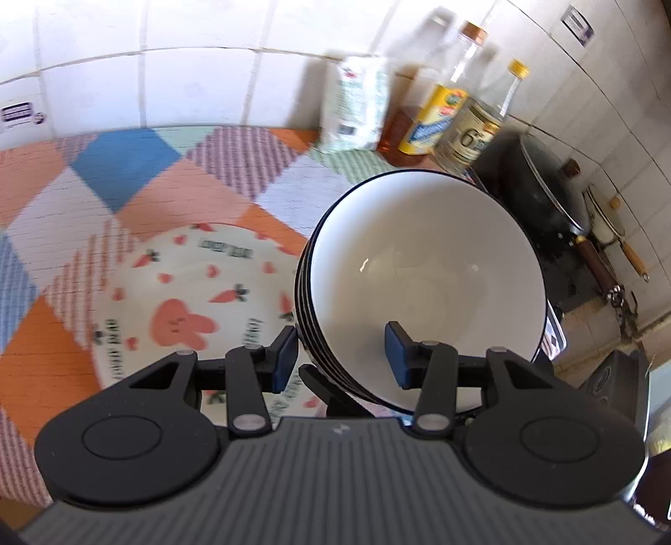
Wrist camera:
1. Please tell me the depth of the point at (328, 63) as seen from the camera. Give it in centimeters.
It's 37.1 centimeters away.
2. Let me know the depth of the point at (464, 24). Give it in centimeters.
Around 33.9 centimeters.
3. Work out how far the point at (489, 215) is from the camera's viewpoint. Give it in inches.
About 6.0 inches from the camera.
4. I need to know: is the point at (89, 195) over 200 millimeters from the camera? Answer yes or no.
yes
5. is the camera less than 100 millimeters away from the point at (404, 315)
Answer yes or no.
no
